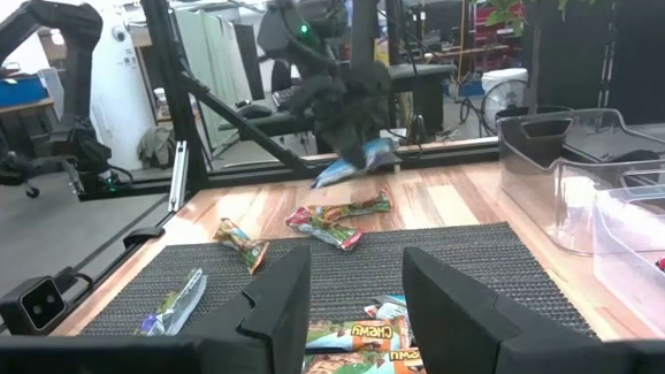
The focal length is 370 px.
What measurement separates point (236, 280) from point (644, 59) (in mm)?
4279

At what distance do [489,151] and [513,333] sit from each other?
2.505ft

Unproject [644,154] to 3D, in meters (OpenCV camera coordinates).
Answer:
(0.481, -0.049, 0.584)

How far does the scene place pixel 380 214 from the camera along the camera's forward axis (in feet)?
1.893

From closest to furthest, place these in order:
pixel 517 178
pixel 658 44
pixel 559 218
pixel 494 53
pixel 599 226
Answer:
pixel 599 226, pixel 559 218, pixel 517 178, pixel 658 44, pixel 494 53

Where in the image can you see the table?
(425,193)

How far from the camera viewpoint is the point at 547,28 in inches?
25.38

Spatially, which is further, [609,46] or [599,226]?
[609,46]

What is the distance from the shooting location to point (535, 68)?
25.19 inches

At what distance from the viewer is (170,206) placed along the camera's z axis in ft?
2.294

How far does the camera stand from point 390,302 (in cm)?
34.4

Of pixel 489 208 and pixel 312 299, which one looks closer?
pixel 312 299

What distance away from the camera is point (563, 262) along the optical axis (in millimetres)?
405

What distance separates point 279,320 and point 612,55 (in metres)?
4.296

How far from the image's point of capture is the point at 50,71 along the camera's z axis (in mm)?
3608

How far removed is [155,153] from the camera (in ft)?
15.418

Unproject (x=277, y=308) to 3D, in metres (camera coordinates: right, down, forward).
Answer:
(-0.010, 0.022, 0.068)

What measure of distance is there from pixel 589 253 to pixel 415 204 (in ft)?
0.791
